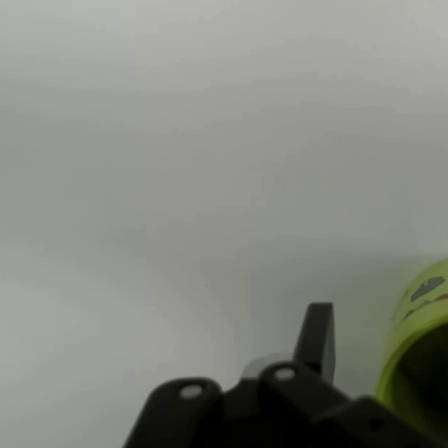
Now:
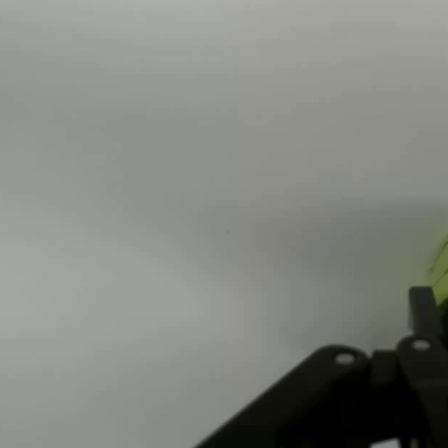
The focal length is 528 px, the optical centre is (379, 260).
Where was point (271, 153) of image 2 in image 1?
[244, 213]
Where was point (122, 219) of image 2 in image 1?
[102, 276]
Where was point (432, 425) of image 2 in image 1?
on the gripper
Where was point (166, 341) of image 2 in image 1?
[143, 393]
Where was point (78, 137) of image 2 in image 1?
[62, 201]
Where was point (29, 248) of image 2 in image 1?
[11, 307]
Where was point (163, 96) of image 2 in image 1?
[144, 163]
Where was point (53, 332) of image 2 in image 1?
[31, 388]
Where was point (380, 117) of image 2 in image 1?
[344, 179]
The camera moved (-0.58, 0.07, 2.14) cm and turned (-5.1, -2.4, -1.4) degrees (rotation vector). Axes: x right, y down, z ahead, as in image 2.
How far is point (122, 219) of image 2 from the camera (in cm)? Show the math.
Match in image 1: (102, 276)
Lens distortion: small
Corrected for the turn = (102, 276) rotated by (5.1, 2.4, 1.4) degrees = (129, 223)
Shift in x = 129 - 122 = 7 px, too small to triangulate
Depth by eye: about 27.9 cm
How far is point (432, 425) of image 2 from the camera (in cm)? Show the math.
Match in image 1: it moves with the camera, so can't triangulate
Depth by eye: about 9.1 cm
